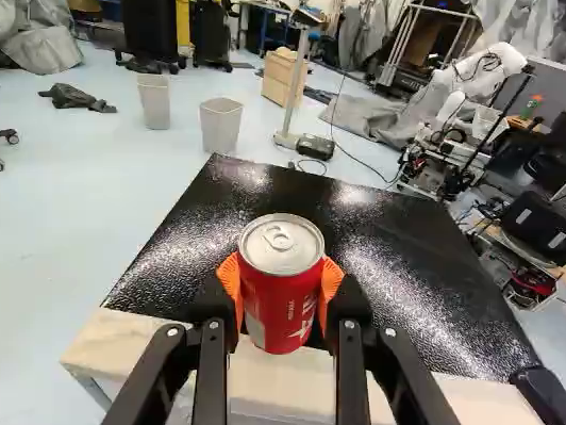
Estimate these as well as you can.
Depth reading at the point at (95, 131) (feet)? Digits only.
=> 6.8
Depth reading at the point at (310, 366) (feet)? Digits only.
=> 0.8
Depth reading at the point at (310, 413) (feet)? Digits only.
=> 0.7
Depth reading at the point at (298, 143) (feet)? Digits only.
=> 8.1
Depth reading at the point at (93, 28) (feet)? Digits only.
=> 14.8
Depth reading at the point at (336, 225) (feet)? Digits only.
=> 1.3
